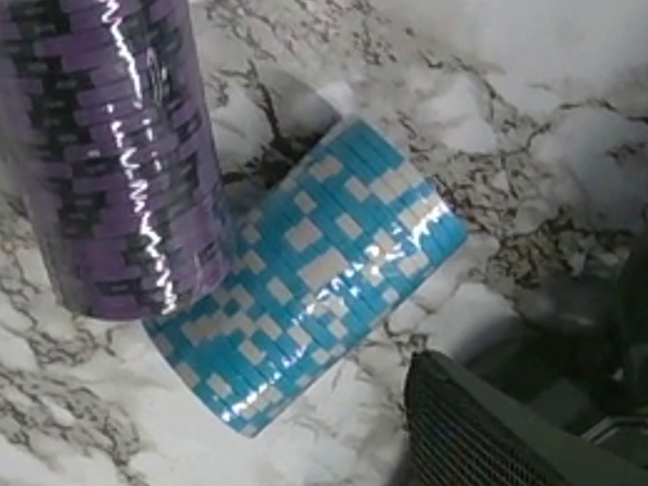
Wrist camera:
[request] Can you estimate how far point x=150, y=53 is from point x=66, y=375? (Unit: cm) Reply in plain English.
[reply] The distance from point x=66, y=375 to point x=150, y=53 is 10.3 cm.
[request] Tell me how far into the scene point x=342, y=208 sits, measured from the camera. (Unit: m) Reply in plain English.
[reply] Point x=342, y=208 has a depth from the camera of 0.211 m.
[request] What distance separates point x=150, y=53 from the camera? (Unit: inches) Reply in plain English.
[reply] From where the picture was taken, point x=150, y=53 is about 6.4 in away.
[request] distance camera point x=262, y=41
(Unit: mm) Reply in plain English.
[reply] The estimated depth of point x=262, y=41 from the camera is 218 mm.
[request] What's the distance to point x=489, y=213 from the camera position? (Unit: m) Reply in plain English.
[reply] Relative to the camera, point x=489, y=213 sits at a depth of 0.280 m.
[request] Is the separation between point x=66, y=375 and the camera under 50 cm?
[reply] yes
